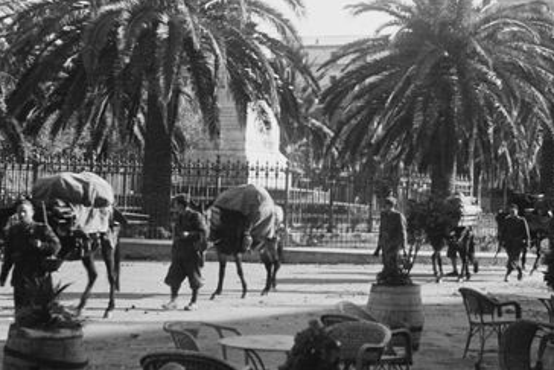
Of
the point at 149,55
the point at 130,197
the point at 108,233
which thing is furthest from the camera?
the point at 130,197

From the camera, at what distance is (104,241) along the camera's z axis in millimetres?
15441

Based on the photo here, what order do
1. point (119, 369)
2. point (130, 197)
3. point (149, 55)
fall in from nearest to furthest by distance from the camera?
point (119, 369) < point (149, 55) < point (130, 197)

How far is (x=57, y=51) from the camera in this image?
24249mm

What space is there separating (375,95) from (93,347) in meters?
15.6

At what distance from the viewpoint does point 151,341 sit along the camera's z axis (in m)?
13.0

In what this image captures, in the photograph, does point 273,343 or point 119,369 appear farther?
point 119,369

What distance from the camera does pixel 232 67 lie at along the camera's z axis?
81.8 ft

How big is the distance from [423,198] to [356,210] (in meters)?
11.4

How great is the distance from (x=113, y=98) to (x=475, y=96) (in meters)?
7.62

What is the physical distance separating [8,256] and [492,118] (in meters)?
15.9

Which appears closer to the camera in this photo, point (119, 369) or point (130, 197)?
point (119, 369)

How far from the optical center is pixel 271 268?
19.2 metres

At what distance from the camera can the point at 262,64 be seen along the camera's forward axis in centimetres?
2498

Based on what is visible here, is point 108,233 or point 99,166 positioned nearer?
point 108,233

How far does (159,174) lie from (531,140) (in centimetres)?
975

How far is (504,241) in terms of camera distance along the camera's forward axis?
23.0 meters

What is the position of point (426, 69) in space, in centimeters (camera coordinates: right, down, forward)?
(315, -243, 2532)

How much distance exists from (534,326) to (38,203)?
6.75m

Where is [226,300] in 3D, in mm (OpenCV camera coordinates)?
(-731, 1665, 17627)

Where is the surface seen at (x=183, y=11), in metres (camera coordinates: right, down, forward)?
(-1.85, -3.42, 23.95)

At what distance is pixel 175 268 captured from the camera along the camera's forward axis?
1625 cm

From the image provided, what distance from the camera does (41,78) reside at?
2422 cm
